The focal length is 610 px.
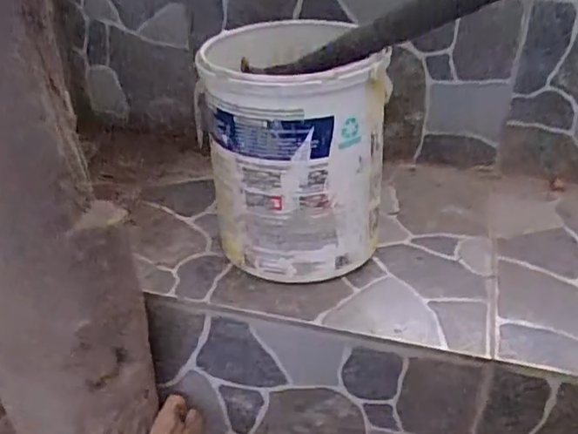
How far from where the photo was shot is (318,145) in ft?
1.68

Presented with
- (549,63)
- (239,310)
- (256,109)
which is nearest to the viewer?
(256,109)

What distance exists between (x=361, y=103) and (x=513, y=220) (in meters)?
0.27

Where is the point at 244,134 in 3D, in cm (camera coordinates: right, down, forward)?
(-3.8, -7.0, 52.5)

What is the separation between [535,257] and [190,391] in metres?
0.38

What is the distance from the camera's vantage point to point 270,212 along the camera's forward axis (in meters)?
0.54

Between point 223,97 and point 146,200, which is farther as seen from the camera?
point 146,200

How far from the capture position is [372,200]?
0.58 m

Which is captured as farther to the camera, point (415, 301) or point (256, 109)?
point (415, 301)

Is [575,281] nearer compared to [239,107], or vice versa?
[239,107]

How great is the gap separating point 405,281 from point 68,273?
30.6 centimetres

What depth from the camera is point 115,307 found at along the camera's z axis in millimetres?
518

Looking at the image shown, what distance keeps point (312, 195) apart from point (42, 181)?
8.66 inches

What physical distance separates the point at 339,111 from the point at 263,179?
0.285 feet

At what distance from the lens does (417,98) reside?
72.2 centimetres

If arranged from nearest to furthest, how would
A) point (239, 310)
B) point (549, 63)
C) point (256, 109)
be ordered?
point (256, 109) → point (239, 310) → point (549, 63)

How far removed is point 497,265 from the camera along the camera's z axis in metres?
0.61

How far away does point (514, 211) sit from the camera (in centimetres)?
69.5

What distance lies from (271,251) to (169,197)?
0.656 feet

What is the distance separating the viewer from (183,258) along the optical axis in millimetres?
620

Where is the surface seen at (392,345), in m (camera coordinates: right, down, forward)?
(0.089, 0.111, 0.530)

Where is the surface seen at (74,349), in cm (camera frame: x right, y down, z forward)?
(-18.5, 11.4, 52.7)

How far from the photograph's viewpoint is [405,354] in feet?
1.73
